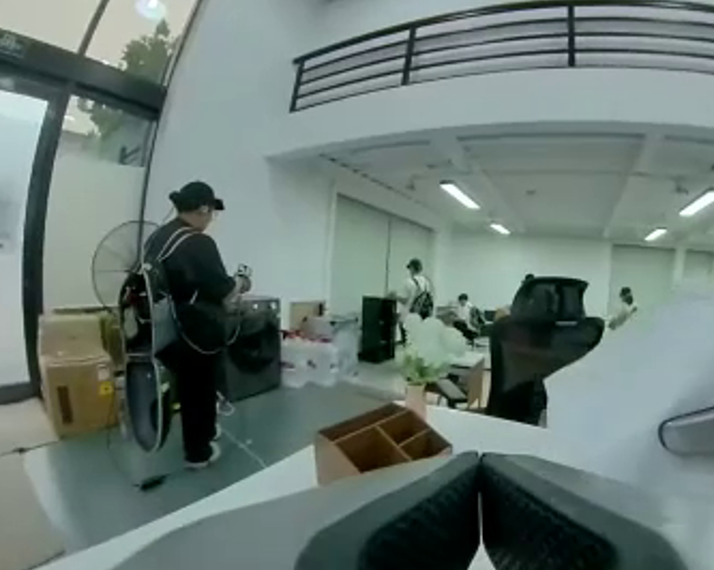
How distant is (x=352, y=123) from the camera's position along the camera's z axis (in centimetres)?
318.8

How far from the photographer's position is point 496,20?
240.7 cm

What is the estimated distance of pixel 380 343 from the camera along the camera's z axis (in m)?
5.241

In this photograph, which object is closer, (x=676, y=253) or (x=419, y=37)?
(x=419, y=37)

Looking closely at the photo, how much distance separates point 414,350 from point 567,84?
2.510 m

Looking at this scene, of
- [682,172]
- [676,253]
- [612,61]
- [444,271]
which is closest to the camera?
[612,61]

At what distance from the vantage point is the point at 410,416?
0.613 metres

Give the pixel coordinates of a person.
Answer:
[187, 320]

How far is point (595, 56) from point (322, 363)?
393.2cm

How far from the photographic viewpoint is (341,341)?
4312mm

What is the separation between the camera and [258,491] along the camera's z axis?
21.34 inches

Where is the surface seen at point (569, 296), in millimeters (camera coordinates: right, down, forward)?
(767, 39, 1008)

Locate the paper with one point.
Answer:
[682,365]

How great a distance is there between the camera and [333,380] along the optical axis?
144.94 inches

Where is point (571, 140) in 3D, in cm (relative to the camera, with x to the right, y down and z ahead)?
(200.8, -150.9, 257.0)

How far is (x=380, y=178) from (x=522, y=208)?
2.483m

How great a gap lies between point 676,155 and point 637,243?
2.756m

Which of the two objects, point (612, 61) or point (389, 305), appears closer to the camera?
point (612, 61)

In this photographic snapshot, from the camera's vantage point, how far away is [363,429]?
55.5 centimetres
